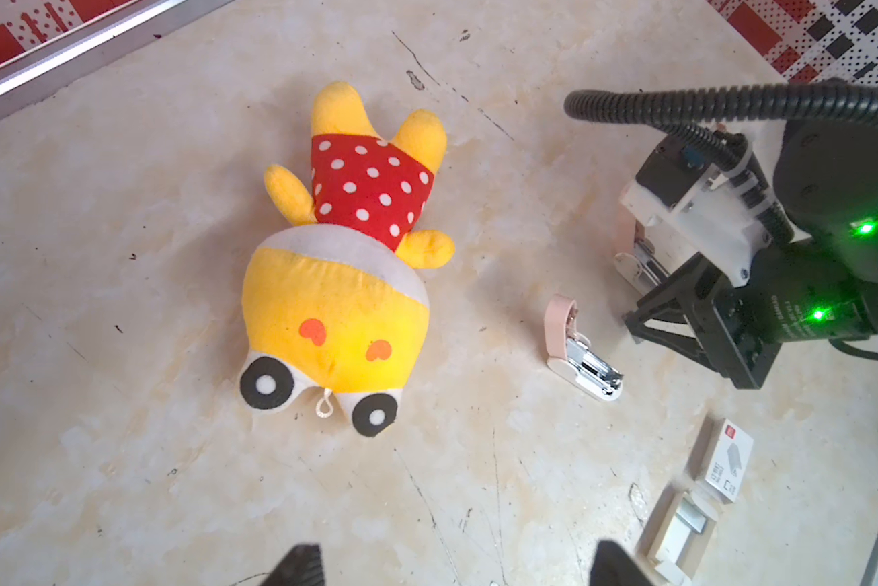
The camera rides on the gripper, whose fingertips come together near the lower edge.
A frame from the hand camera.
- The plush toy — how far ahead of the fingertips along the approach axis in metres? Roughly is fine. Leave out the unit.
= 0.17
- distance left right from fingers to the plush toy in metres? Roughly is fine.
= left by 0.06
